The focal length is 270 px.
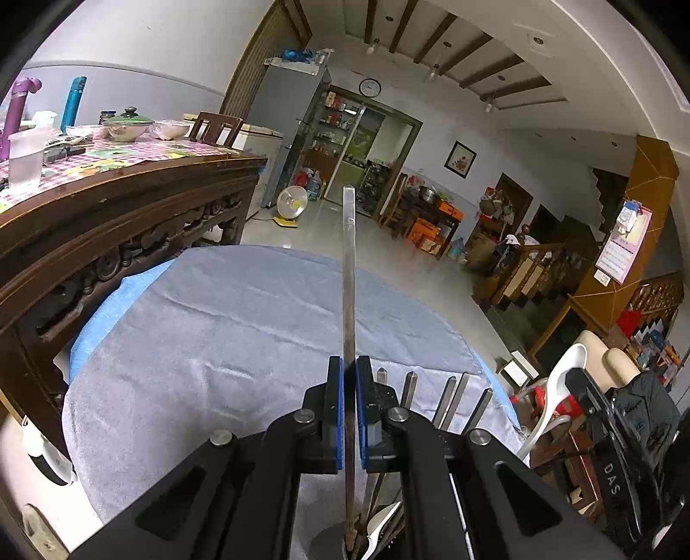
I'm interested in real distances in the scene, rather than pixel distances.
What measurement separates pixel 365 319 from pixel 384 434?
0.51 metres

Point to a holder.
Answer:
(345,543)

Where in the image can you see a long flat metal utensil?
[349,276]

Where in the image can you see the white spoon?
(556, 396)

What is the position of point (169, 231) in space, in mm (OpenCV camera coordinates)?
(-371, -136, 462)

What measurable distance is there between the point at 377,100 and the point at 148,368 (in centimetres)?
475.9

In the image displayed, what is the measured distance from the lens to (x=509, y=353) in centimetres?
224.7

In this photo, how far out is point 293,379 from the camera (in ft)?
1.21

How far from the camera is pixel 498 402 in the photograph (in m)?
0.51

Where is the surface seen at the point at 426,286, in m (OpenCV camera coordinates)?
(0.907, -0.099, 2.855)

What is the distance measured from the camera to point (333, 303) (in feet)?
1.94

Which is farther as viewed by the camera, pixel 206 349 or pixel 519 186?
pixel 519 186

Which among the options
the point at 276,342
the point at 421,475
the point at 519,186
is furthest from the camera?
the point at 519,186

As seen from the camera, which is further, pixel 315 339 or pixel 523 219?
pixel 523 219

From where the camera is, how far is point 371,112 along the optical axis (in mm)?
3857

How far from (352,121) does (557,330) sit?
4.29m

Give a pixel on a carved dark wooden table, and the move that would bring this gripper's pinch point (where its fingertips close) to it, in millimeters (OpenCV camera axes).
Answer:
[130,203], offset (-337, -180, 165)

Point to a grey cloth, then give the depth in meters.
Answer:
(216, 345), 0.357 meters

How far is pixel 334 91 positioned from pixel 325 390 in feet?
15.84

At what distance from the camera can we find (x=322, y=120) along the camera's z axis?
3.79 m

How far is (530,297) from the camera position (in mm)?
2839

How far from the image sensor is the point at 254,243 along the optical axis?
2074mm
